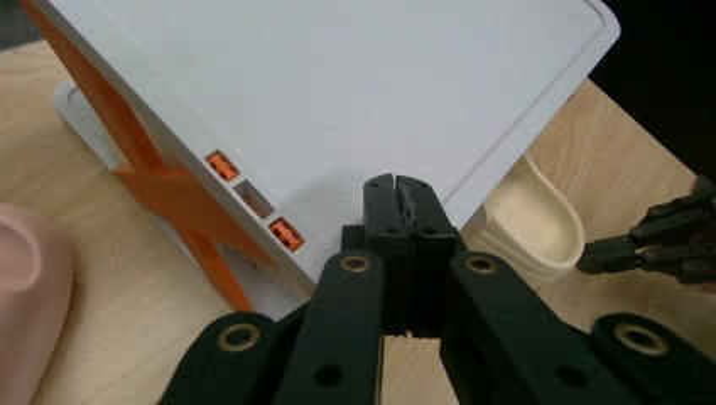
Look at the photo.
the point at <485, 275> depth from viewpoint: 7.0 cm
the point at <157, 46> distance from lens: 11.4 cm
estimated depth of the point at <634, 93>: 54.5 cm
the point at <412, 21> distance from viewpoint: 15.5 cm
